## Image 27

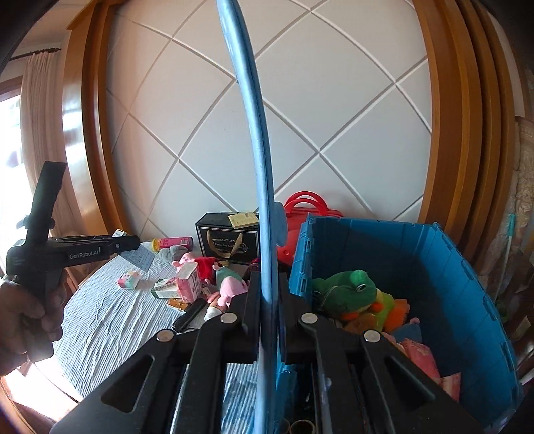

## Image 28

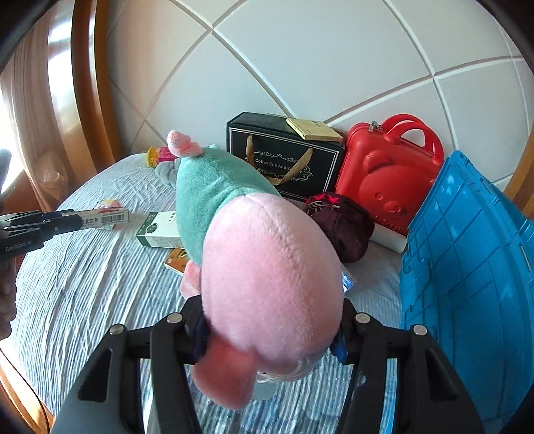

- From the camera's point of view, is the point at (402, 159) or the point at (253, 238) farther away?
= point at (402, 159)
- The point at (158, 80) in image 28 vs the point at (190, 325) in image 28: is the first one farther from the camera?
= yes
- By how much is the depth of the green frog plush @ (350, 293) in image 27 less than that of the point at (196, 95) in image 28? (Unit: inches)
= 6.5
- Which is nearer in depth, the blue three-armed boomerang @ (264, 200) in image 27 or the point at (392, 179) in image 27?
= blue three-armed boomerang @ (264, 200) in image 27
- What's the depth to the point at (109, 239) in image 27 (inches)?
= 6.9
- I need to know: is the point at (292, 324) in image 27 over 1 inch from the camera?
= yes
